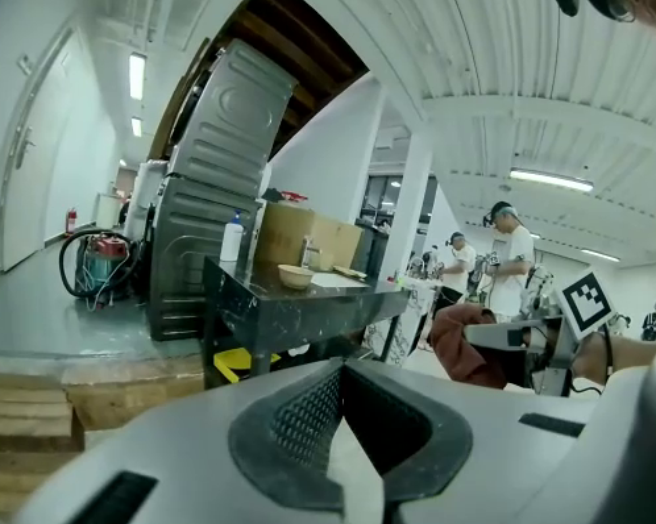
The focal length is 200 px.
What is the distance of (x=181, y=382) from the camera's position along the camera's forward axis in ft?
2.404

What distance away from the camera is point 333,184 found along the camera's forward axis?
1837 millimetres

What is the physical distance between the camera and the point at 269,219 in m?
1.428

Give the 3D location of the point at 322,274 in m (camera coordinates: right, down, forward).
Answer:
(-0.032, 0.067, 1.062)

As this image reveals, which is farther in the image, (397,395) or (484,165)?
(484,165)

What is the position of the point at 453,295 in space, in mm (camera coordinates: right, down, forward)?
(1651, 440, 2318)

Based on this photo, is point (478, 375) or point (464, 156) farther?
point (464, 156)

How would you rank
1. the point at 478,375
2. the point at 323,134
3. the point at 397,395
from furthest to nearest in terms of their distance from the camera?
the point at 323,134 > the point at 478,375 > the point at 397,395

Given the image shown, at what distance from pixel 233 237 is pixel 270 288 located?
13.23 inches

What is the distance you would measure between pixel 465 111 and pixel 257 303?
2.600 meters

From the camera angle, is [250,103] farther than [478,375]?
Yes

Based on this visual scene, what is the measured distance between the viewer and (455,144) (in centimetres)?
247.8

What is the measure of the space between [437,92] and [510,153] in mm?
1473

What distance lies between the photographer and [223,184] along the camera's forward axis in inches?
37.50

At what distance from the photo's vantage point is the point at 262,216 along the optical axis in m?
1.514

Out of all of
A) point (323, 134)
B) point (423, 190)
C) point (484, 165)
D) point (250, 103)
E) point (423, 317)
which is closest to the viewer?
point (250, 103)

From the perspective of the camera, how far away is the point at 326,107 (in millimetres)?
2069

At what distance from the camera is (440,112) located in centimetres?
178.1

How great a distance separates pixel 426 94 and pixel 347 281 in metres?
2.411

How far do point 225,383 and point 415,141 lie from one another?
3.037 m

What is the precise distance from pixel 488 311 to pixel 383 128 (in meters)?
4.611

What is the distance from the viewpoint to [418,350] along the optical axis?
2139mm

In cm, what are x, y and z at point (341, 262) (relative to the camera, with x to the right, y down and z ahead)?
(10.1, 0.4, 145.4)
